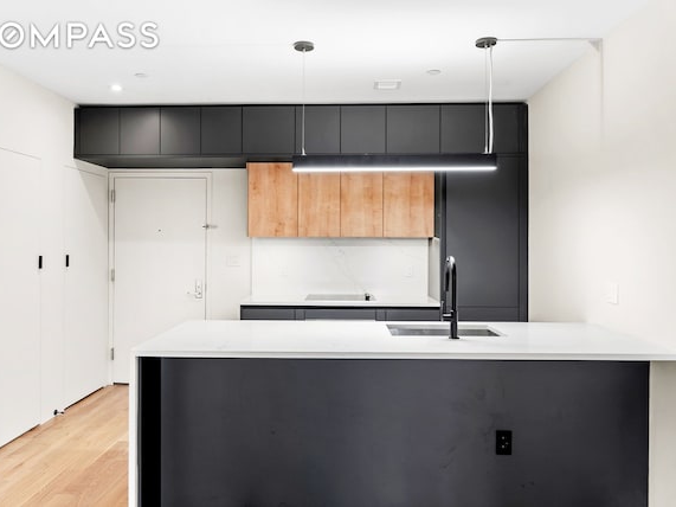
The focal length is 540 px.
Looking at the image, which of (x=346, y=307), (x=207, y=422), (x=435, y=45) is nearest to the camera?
(x=207, y=422)

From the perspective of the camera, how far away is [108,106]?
175 inches

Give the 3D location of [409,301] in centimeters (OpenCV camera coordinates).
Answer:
(60, 41, 463)

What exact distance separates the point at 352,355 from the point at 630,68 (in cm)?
202

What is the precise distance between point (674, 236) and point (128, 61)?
3178mm

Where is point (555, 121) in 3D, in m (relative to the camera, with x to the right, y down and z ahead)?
(1.50, -0.91, 3.77)

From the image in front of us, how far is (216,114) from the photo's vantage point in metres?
4.42

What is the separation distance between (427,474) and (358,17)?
2.32m

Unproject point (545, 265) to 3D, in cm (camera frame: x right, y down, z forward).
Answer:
(151, 9, 398)

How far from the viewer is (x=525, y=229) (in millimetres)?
4391

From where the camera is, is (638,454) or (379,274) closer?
(638,454)

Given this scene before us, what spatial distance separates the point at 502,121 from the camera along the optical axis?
14.4ft

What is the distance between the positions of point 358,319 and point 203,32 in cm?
236

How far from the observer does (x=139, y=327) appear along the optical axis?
16.8 feet

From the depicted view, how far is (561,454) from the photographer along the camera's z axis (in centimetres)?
262

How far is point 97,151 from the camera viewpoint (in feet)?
14.6

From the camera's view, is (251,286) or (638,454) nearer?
(638,454)

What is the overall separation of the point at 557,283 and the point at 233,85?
2.67 meters

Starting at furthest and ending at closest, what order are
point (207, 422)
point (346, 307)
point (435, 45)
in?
point (346, 307)
point (435, 45)
point (207, 422)

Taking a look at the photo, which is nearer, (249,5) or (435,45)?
(249,5)

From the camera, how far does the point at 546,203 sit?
13.0 feet

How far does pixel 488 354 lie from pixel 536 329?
2.47ft

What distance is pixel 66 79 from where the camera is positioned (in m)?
3.80
